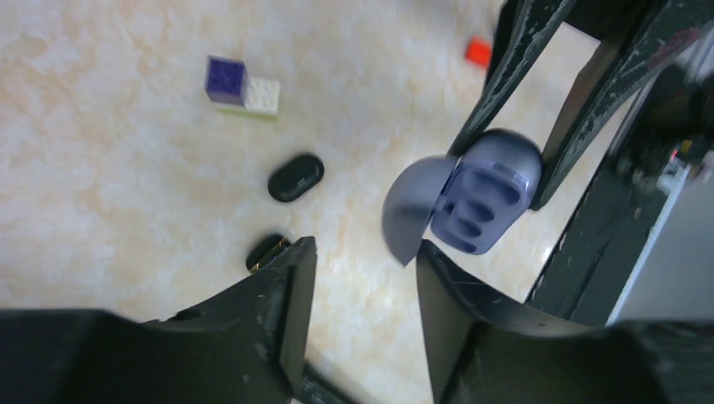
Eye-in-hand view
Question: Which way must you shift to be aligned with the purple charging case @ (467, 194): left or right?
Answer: right

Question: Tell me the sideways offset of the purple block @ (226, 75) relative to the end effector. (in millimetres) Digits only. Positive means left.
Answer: 124

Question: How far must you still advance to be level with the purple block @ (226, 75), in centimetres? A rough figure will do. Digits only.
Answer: 22

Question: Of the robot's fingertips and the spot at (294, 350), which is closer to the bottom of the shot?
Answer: the spot at (294, 350)

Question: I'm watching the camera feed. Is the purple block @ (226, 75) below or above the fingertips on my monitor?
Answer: above

